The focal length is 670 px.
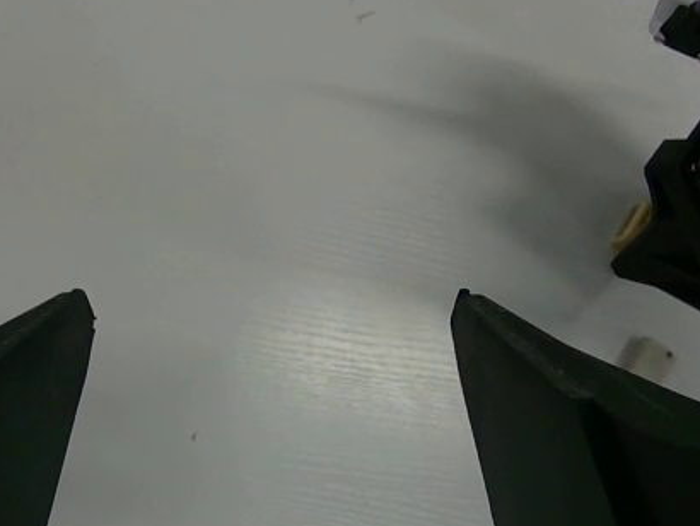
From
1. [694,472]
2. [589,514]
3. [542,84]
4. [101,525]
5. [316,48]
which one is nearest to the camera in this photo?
[694,472]

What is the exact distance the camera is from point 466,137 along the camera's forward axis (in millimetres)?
404

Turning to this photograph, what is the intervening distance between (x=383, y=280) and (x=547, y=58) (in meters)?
0.183

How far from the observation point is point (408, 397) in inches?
14.60

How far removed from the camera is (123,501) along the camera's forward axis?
326 mm

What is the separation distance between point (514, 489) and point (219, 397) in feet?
0.826

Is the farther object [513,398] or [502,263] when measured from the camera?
[502,263]

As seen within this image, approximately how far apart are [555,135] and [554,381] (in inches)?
13.87

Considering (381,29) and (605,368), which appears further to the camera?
(381,29)

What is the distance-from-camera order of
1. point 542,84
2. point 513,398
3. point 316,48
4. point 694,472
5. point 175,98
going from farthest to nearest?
point 542,84 > point 316,48 > point 175,98 > point 513,398 > point 694,472

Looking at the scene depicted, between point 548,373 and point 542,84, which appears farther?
point 542,84

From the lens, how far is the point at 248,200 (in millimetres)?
364

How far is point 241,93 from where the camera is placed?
373 mm

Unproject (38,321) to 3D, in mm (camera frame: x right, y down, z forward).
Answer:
(-58, 11, 120)

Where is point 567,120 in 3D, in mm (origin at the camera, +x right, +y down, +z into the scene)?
(136, -90, 424)

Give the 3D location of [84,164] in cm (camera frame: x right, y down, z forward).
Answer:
(-14.2, -5.2, 34.5)

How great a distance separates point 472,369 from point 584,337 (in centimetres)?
28.8

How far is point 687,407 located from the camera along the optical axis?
87 mm

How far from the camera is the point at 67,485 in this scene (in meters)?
0.320

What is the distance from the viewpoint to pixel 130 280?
1.122 feet

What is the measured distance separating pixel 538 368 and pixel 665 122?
15.70 inches

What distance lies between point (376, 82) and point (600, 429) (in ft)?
1.109

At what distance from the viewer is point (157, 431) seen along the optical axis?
1.098 ft
